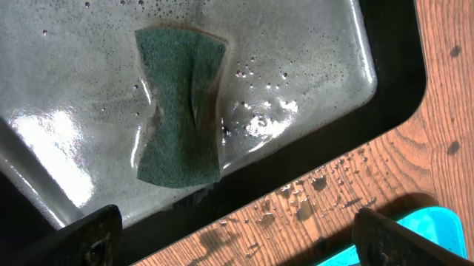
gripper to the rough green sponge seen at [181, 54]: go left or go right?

left

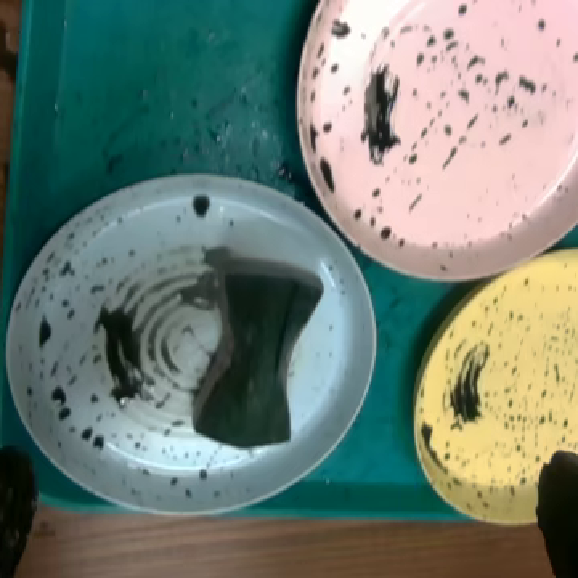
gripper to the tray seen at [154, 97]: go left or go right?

left

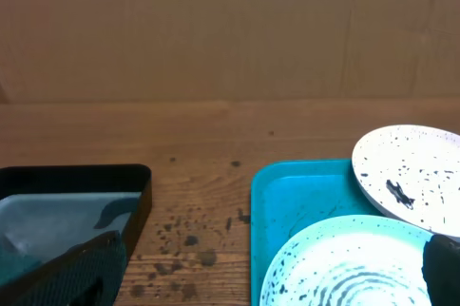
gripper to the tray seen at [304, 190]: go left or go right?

right

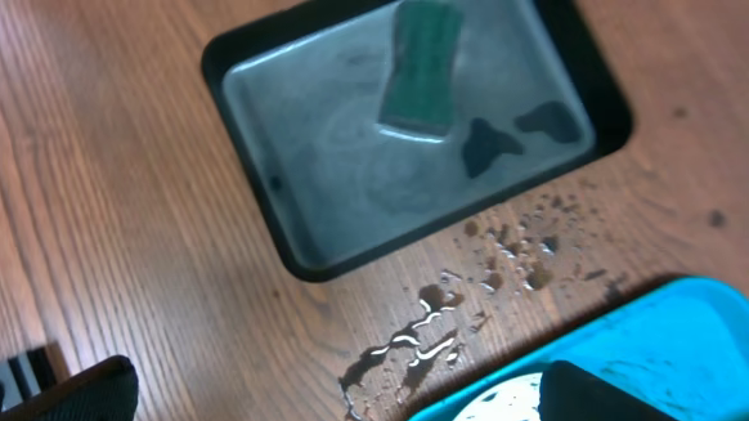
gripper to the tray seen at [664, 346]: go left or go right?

right

